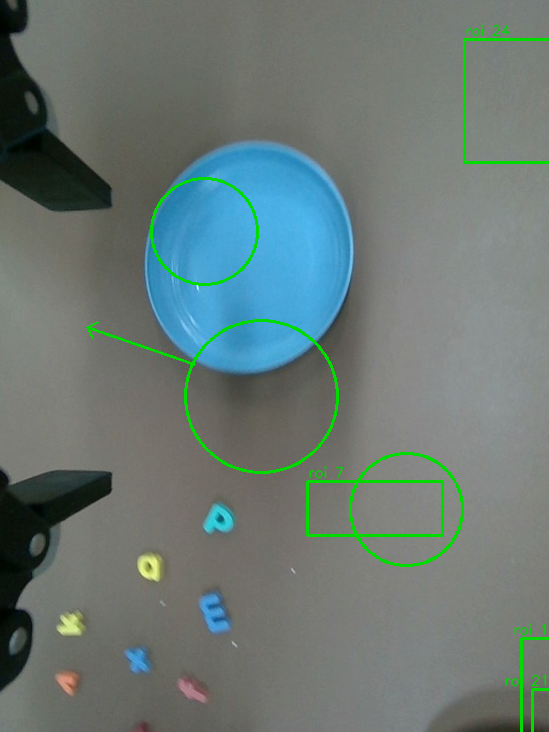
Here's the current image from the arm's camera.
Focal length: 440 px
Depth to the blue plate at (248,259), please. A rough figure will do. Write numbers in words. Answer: forty centimetres
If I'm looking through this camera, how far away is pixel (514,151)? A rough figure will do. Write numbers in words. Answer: thirty-three centimetres
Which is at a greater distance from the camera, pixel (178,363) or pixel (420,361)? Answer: pixel (178,363)
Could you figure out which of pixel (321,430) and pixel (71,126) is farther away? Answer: pixel (71,126)
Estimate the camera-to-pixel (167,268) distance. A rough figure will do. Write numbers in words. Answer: forty-two centimetres
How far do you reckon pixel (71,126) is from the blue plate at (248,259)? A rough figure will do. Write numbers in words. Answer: twenty-five centimetres
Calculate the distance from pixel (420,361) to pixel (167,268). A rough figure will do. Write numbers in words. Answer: twenty-five centimetres
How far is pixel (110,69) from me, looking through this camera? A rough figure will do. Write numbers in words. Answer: forty-four centimetres
